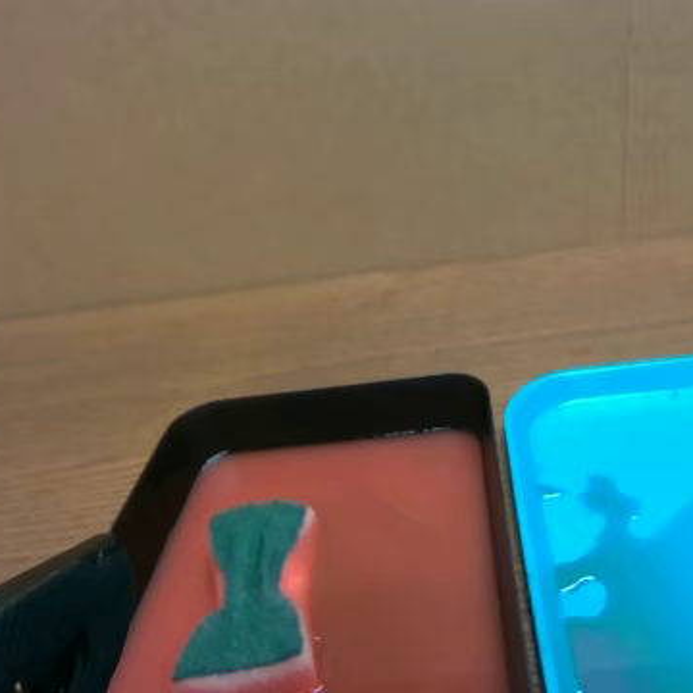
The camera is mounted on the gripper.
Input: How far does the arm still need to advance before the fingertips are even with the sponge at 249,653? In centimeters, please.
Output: 9.4 centimeters
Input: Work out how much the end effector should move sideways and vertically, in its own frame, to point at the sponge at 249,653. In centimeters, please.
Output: left: 7.3 centimeters, down: 14.1 centimeters
